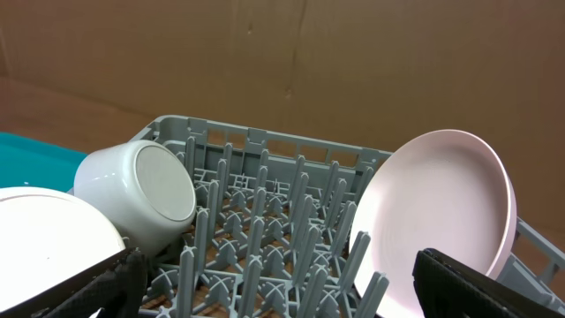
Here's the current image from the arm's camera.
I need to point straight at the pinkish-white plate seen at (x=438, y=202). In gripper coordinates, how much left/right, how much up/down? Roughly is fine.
To center the pinkish-white plate seen at (x=438, y=202) on the tool axis, the gripper moves 0.16 m right and 0.09 m down.
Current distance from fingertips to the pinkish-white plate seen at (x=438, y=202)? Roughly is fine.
Around 0.25 m to the pinkish-white plate seen at (x=438, y=202).
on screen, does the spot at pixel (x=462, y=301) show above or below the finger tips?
The spot at pixel (x=462, y=301) appears below the finger tips in the shot.
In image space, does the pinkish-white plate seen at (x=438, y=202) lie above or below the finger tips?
The pinkish-white plate seen at (x=438, y=202) appears above the finger tips in the picture.
